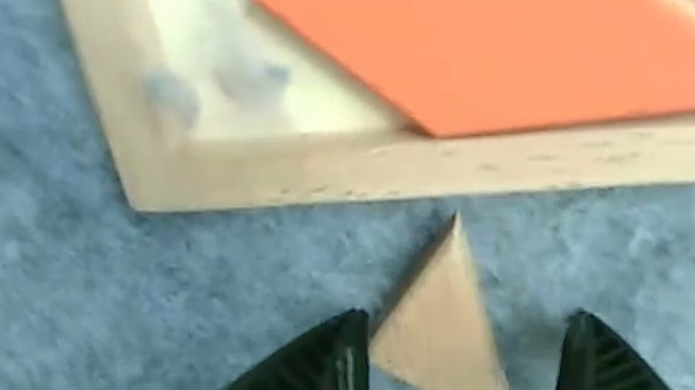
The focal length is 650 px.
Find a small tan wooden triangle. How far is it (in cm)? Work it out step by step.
Pixel: (444, 342)
Endpoints: (370, 356), (489, 323)
Span in the image = √((489 - 370)² + (356 - 323)²) = 123 px
Physical span ≈ 2.3 cm
Distance from the camera = focal length × physical span / span in the image = 650 × 2.3 / 123 = 12.2 cm
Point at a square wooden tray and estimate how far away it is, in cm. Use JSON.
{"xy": [510, 163], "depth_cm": 10.0}
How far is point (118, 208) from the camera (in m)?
0.12
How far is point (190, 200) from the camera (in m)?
0.11
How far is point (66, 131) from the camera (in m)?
0.11
